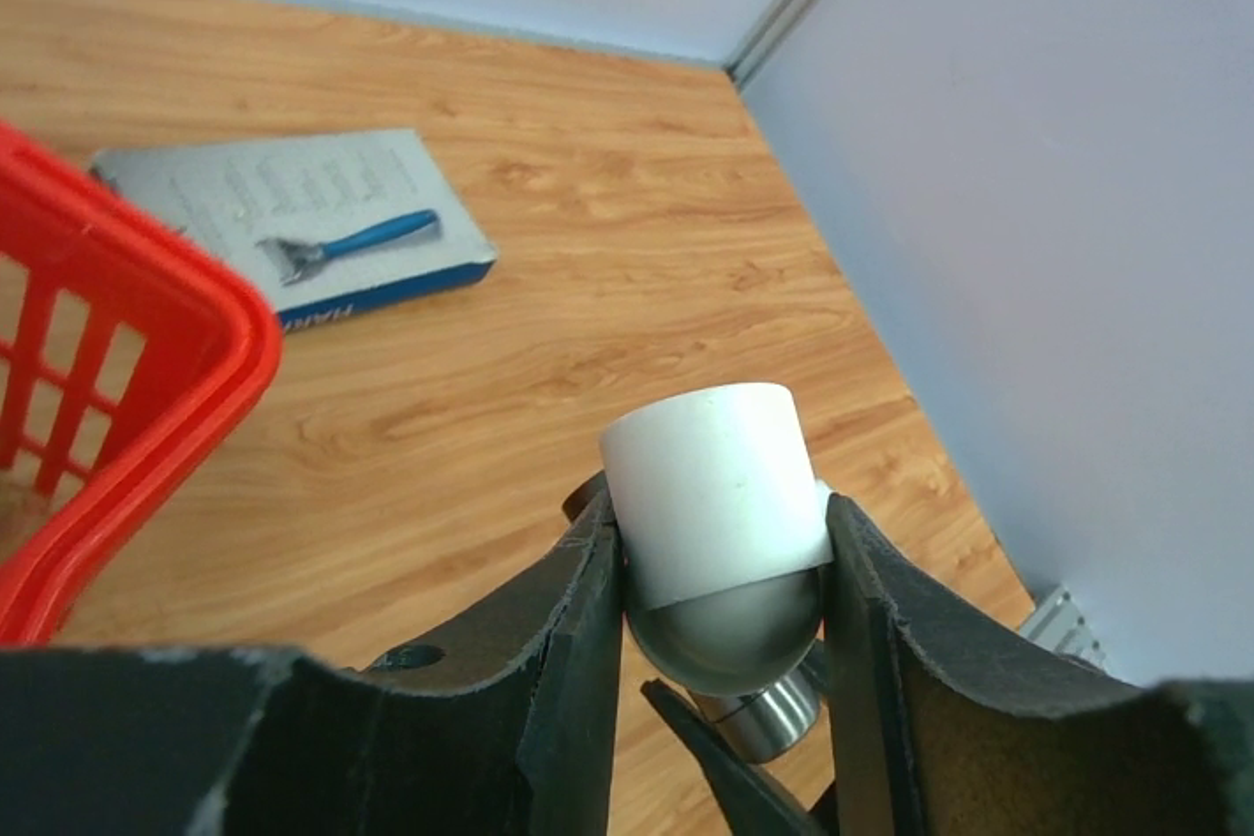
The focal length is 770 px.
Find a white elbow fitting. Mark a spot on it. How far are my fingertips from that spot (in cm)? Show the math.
Where the fingertips would meet: at (729, 509), depth ~ 14.9 cm
White elbow fitting: at (715, 491), depth ~ 11.4 cm
Forward = object depth - fingertip depth = 11.4 - 14.9 = -3.5 cm
Right of the fingertips ~ -0.2 cm
Down from the fingertips ~ -0.7 cm
Straight-line distance = sqrt(forward**2 + right**2 + down**2) = sqrt((-3.5)**2 + (-0.2)**2 + (-0.7)**2) = 3.6 cm
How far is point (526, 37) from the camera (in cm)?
70.8
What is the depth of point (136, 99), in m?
0.456
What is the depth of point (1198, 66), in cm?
65.5
